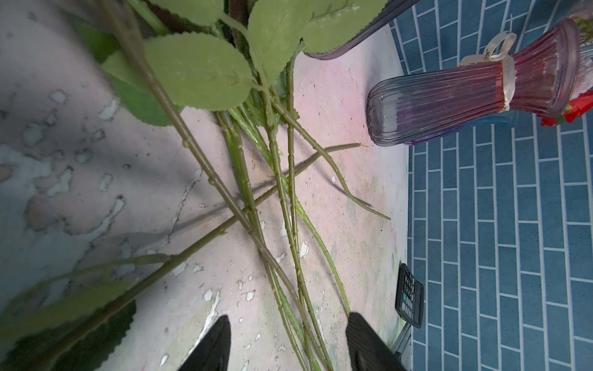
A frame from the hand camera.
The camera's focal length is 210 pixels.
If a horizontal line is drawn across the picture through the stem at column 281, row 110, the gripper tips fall below it.
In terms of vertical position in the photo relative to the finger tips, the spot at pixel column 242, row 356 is further down.
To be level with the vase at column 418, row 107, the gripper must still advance 27 cm.
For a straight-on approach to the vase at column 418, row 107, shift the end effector 20 cm right and 7 cm up.
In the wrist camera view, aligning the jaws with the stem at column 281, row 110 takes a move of 0 cm left and 8 cm up.
